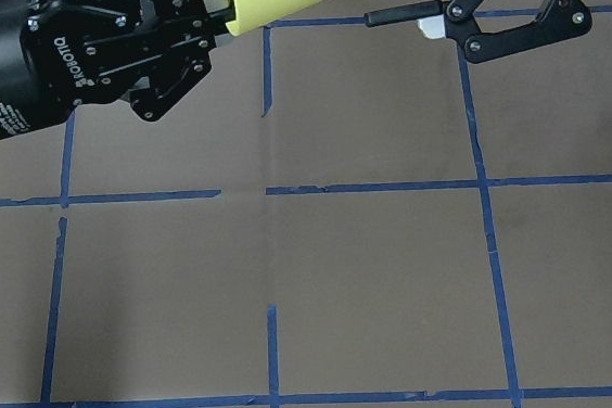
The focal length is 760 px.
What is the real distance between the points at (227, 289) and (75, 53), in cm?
47.1
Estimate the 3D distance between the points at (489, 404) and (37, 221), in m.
0.538
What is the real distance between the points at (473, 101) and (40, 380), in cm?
59.3
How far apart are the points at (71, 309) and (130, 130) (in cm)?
23.2
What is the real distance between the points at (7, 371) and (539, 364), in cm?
56.2
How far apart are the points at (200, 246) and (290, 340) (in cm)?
14.9
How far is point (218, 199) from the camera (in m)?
0.882
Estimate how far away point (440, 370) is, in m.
0.791
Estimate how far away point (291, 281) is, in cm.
83.5
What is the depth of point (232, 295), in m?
0.834
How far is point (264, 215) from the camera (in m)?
0.870
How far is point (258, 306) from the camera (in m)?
0.828
